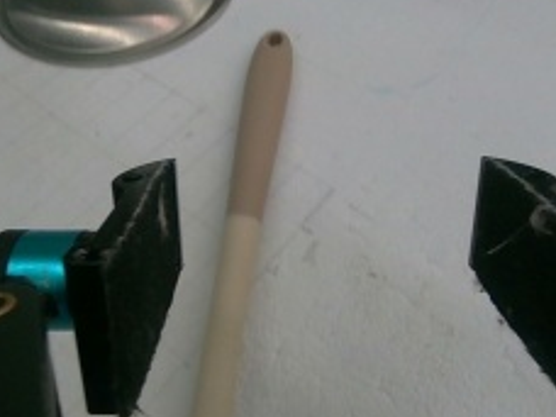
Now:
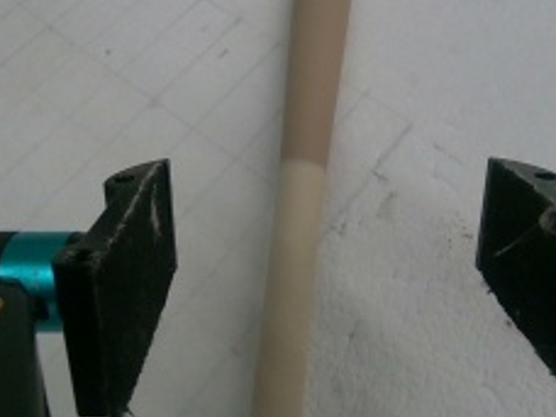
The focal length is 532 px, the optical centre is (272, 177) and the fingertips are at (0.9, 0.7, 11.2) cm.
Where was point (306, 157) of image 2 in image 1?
[246, 212]
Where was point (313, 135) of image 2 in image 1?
[253, 195]
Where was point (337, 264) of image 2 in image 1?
[270, 297]
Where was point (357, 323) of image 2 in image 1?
[283, 342]
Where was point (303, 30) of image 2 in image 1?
[250, 118]
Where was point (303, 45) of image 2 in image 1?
[249, 129]
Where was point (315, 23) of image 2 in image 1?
[259, 112]
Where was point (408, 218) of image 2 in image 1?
[327, 261]
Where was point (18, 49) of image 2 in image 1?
[25, 131]
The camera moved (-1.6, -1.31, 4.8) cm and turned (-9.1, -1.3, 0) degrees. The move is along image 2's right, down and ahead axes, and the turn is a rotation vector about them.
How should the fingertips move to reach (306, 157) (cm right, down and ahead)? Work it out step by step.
Match in image 1: (246, 212)
Lens distortion: small
Corrected for the turn = (246, 212) rotated by (9.1, 1.3, 0) degrees = (258, 127)
Shift in x = 258 - 306 = -48 px
Pixels from centre = 258 - 272 = -14 px
Depth = (focal length * move right - pixels from centre * move ahead) / shift = (532 * (-1.6) - (-14) * 4.8) / (-48) = (-851.2 - (-67.2)) / (-48) = -784 / (-48) = 16.3 cm
Right of the camera = (x - centre x) * depth / focal length = (306 - 272) * 16.3 / 532 = 1.0 cm
Down from the camera = (y - centre y) * depth / focal length = (157 - 177) * 16.3 / 532 = -0.6 cm
Offset = (right, down, depth) - fingertips = (1.0, -0.6, 16.3) - (0.9, 0.7, 11.2) = (0.1, -1.3, 5.1) cm
Is that point where the fingertips would close? no
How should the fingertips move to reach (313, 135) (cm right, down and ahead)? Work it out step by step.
Match in image 1: (253, 195)
Lens distortion: small
Corrected for the turn = (253, 195) rotated by (9.1, 1.3, 0) degrees = (265, 110)
Shift in x = 265 - 313 = -48 px
Pixels from centre = 265 - 272 = -7 px
Depth = (focal length * move right - pixels from centre * move ahead) / shift = (532 * (-1.6) - (-7) * 4.8) / (-48) = (-851.2 - (-33.6)) / (-48) = -817.6 / (-48) = 17.0 cm
Right of the camera = (x - centre x) * depth / focal length = (313 - 272) * 17.0 / 532 = 1.3 cm
Down from the camera = (y - centre y) * depth / focal length = (135 - 177) * 17.0 / 532 = -1.3 cm
Offset = (right, down, depth) - fingertips = (1.3, -1.3, 17.0) - (0.9, 0.7, 11.2) = (0.4, -2.0, 5.8) cm
Is that point where the fingertips would close? no
